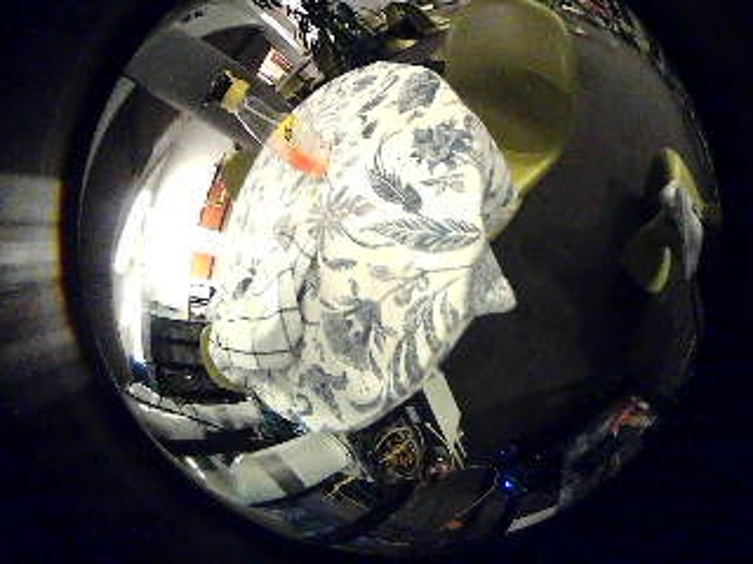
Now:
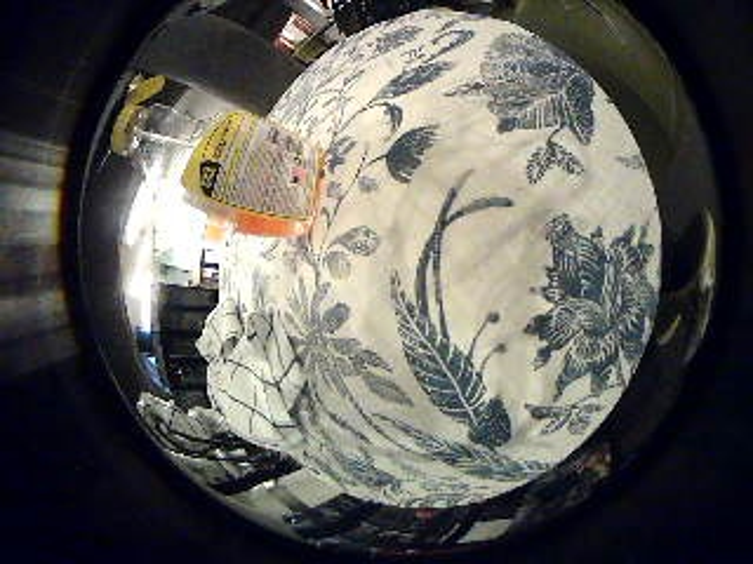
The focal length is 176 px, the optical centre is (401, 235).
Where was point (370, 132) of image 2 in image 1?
[354, 127]
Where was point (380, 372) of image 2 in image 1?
[361, 202]
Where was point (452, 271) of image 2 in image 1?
[385, 153]
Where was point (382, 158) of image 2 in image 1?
[360, 134]
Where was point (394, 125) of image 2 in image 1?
[364, 122]
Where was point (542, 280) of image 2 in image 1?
[412, 144]
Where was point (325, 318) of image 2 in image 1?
[334, 199]
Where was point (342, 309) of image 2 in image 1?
[344, 188]
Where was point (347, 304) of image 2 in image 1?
[346, 185]
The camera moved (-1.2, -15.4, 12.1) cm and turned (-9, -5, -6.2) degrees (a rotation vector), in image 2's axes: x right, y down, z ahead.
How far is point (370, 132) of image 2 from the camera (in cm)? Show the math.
Match in image 1: (354, 127)
Lens distortion: too large to triangulate
Estimated depth ~ 11.9 cm
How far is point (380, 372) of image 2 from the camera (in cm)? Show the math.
Match in image 1: (361, 202)
Lens distortion: too large to triangulate
Estimated depth ~ 8.3 cm
